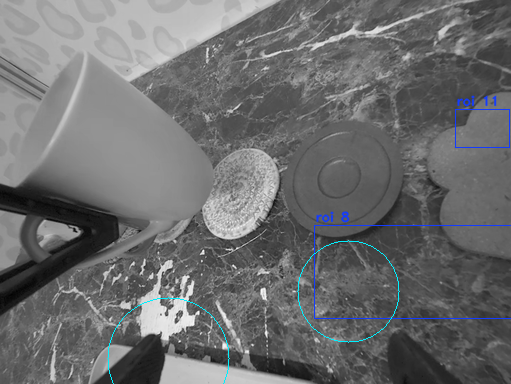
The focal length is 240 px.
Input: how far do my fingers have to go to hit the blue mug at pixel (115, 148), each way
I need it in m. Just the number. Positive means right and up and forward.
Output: (-0.084, 0.055, 0.071)
